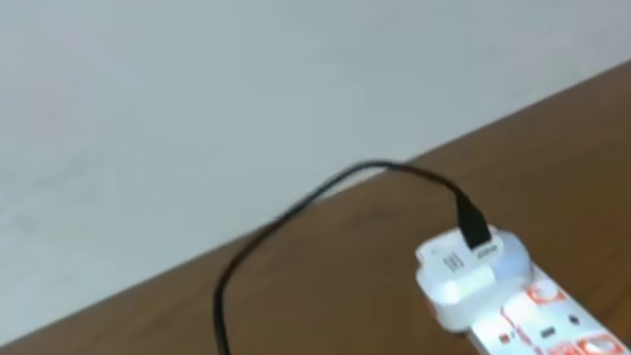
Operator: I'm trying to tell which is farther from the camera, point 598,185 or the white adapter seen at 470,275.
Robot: Point 598,185 is deeper.
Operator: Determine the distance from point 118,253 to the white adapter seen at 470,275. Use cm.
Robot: About 42.4 centimeters apart.
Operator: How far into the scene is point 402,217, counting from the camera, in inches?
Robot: Around 20.4 inches.
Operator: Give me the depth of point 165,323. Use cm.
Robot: 51.6 centimeters or so.
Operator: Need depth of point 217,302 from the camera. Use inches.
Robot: 20.0 inches from the camera.
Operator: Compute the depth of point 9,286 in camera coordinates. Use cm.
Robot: 60.4 centimeters, roughly.
